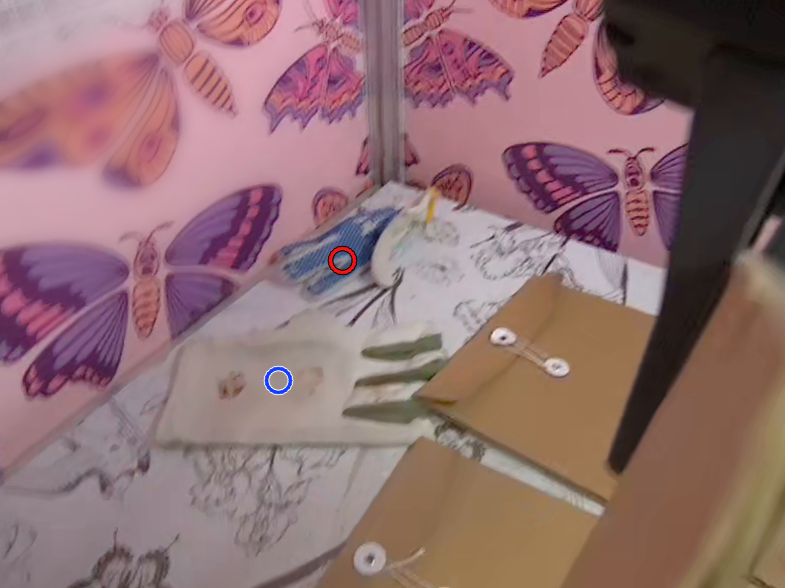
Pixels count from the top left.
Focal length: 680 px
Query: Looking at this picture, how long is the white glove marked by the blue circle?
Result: 23.9 cm.
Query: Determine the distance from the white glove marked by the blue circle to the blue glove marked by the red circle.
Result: 19.4 cm.
